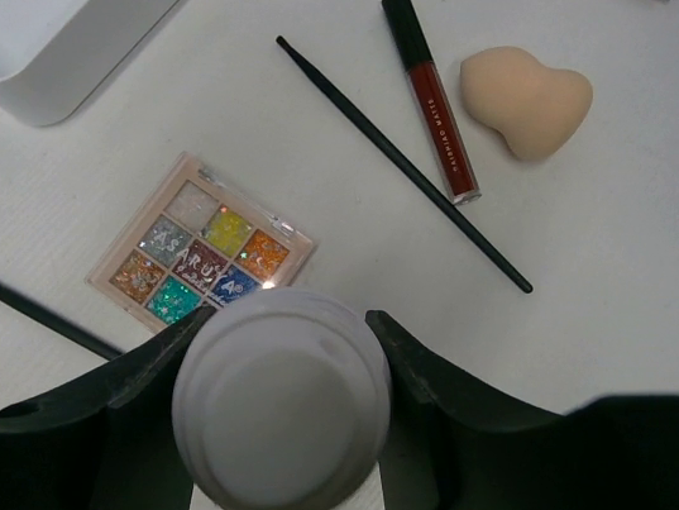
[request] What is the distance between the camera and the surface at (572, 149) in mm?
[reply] 235 mm
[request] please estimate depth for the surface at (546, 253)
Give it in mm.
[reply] 227 mm
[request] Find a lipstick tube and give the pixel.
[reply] (431, 98)
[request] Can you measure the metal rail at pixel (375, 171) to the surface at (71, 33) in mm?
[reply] I don't see any metal rail in this image.
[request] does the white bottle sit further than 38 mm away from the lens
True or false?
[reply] true
